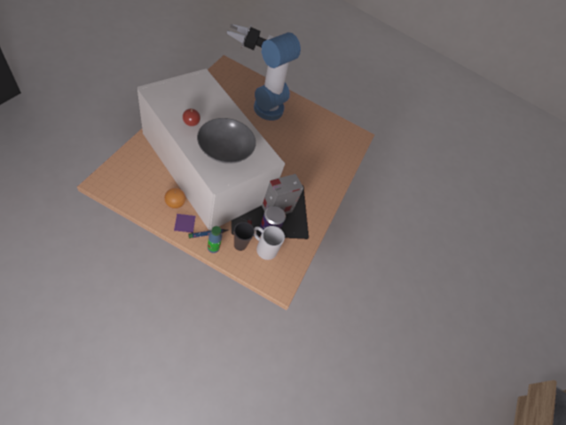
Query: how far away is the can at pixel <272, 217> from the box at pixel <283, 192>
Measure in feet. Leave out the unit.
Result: 0.3
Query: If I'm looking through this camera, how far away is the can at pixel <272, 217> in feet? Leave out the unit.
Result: 4.2
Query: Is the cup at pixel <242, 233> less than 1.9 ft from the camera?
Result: no
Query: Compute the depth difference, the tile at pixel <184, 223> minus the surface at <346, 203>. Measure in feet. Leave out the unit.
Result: -3.7
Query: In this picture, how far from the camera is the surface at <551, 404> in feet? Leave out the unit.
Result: 5.5
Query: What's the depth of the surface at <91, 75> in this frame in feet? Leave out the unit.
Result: 8.2
